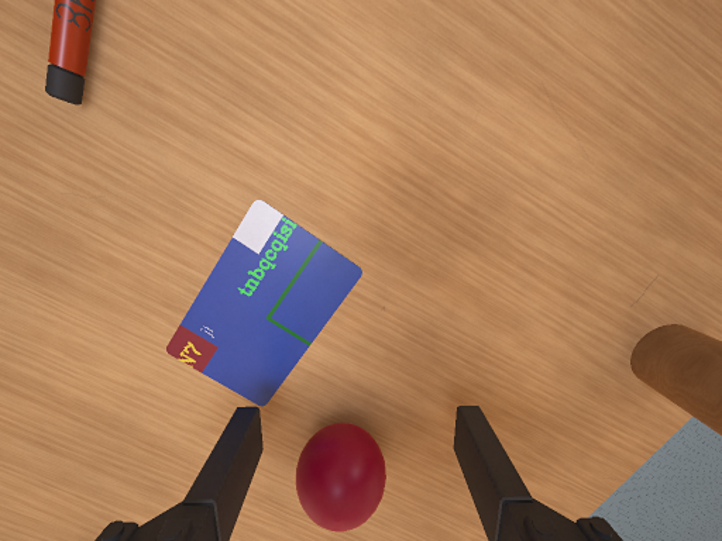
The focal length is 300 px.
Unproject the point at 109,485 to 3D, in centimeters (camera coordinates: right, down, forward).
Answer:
(-13.6, 11.6, 16.3)

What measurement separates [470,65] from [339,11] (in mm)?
51

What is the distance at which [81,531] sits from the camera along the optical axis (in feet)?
0.565

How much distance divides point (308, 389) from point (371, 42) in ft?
0.486

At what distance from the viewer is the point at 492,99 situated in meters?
0.114

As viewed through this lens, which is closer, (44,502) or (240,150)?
(240,150)

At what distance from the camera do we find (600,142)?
0.117 meters

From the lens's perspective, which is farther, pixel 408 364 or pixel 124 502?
pixel 124 502

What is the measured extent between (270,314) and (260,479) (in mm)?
96

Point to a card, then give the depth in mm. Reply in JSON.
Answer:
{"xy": [262, 305], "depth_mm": 135}

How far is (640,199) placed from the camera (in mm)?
123

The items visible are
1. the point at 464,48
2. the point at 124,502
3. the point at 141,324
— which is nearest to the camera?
the point at 464,48

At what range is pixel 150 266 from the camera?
5.18 inches

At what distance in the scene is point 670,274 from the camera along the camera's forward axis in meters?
0.131

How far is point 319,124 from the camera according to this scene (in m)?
0.116

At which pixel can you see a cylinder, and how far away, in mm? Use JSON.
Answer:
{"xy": [683, 369], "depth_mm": 119}

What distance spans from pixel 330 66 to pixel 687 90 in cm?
13.3

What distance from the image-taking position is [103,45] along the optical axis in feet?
0.361

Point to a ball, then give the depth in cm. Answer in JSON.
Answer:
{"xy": [340, 476], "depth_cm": 11.7}

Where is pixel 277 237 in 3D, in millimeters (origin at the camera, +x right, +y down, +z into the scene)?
(-35, -14, 127)
